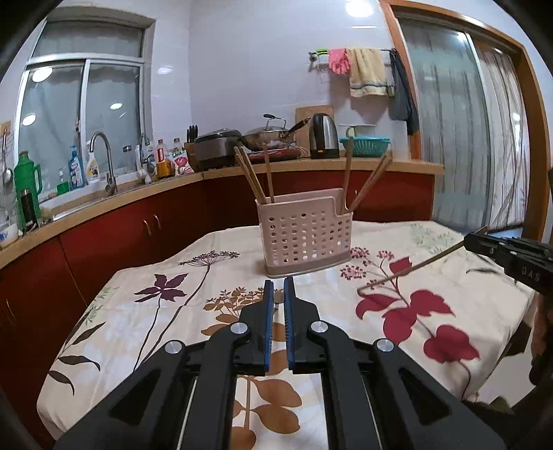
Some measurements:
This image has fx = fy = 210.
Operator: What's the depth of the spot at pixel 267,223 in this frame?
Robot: 37.1 centimeters
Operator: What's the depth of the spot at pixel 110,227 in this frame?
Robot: 58.9 centimeters
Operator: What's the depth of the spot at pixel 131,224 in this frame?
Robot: 68.0 centimeters
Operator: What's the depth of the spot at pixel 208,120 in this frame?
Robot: 152.9 centimeters
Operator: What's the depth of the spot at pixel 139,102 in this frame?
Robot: 116.9 centimeters
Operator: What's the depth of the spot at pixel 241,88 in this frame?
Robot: 133.4 centimeters
